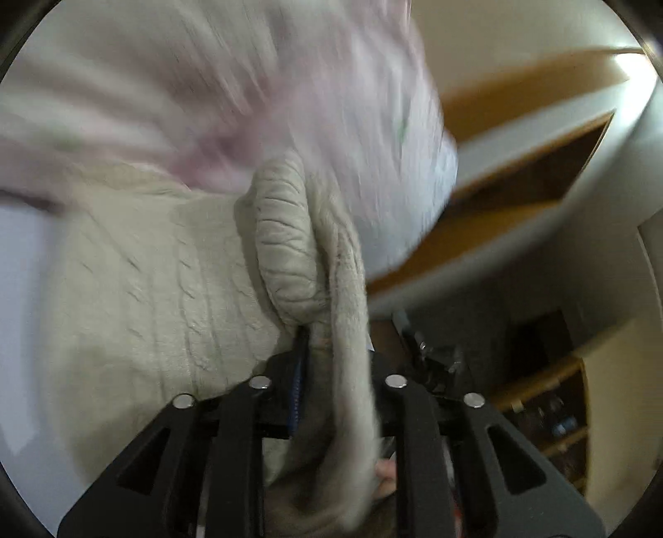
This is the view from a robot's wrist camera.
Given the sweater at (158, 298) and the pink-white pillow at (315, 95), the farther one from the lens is the pink-white pillow.
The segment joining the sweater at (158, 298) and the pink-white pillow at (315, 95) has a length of twenty-one centimetres.
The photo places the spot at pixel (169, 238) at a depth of twelve centimetres.
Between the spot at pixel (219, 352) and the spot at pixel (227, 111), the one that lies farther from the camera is the spot at pixel (227, 111).
